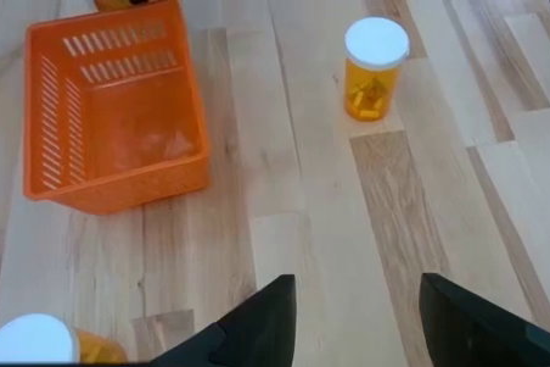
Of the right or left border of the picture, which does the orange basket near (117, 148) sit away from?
right

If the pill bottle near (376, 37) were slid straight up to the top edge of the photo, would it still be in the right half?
yes

